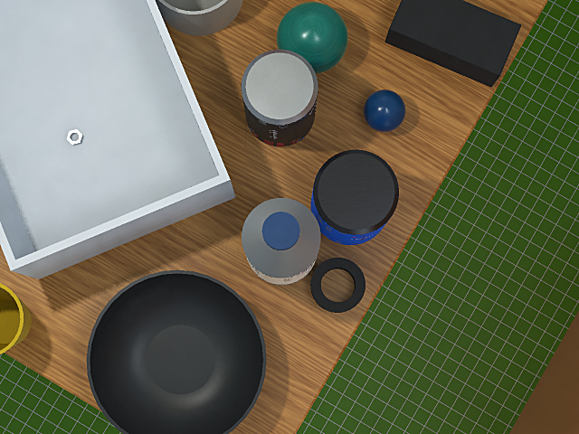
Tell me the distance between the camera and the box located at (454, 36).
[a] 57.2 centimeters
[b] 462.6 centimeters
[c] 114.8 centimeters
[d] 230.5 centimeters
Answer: c
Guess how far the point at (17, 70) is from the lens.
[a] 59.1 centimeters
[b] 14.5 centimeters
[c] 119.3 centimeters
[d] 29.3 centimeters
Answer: c
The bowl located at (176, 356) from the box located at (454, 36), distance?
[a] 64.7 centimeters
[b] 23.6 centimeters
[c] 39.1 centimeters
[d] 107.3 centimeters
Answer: c
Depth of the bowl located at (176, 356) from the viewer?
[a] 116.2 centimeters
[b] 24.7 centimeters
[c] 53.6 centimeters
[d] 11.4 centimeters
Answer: a
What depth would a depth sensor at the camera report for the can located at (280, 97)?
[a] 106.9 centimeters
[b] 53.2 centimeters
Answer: a
